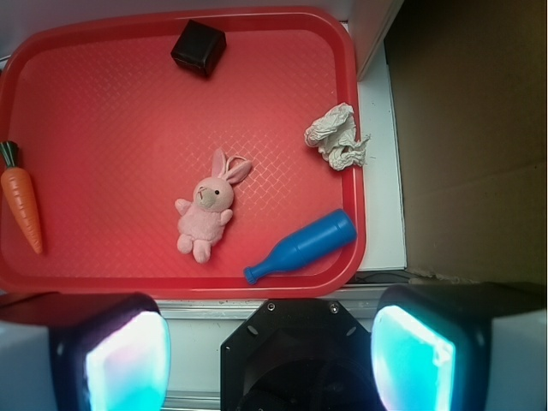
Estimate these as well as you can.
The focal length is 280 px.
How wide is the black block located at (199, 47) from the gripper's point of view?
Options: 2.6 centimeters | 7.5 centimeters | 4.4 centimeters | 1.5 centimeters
4.4 centimeters
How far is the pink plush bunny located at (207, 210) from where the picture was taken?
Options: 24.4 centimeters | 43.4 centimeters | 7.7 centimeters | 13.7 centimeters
24.4 centimeters
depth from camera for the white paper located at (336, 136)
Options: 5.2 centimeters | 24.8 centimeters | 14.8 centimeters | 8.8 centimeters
24.8 centimeters
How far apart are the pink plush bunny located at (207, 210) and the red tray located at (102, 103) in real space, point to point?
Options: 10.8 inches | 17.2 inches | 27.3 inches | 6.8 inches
6.8 inches
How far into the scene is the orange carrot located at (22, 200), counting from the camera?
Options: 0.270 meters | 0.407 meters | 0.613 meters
0.270 meters
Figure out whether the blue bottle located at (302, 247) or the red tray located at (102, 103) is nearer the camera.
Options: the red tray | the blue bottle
the blue bottle
